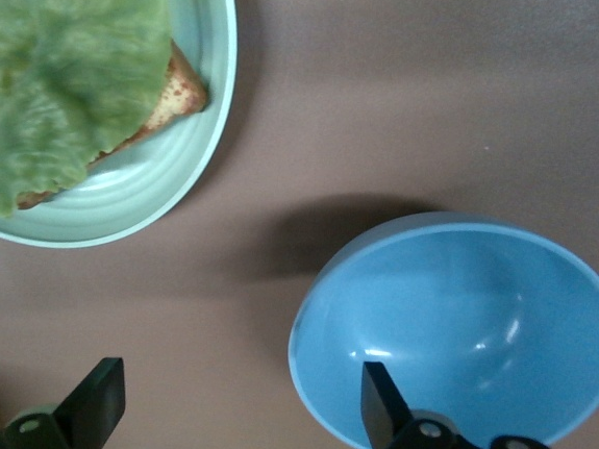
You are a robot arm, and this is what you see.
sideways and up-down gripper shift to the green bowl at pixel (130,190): Left by 6 centimetres and up by 8 centimetres
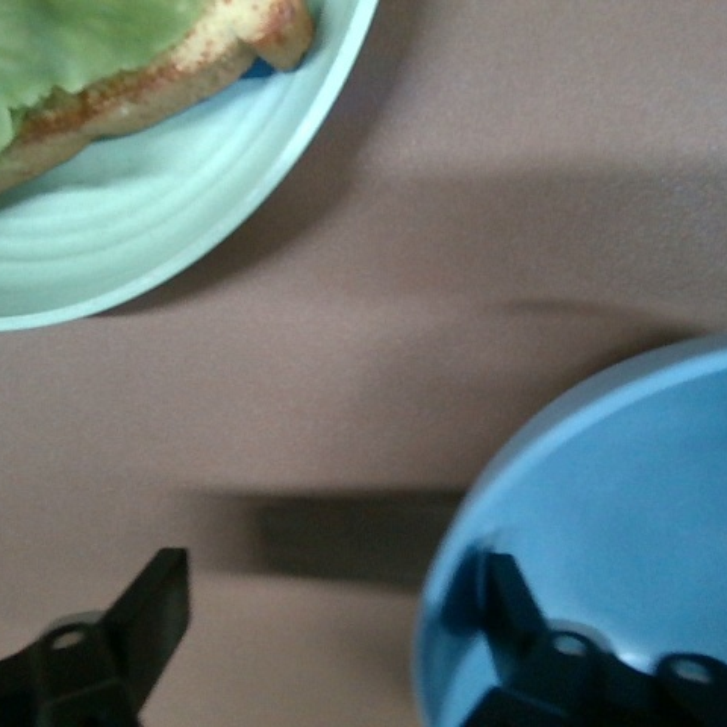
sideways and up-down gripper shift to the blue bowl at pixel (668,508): Right by 9 centimetres and up by 3 centimetres
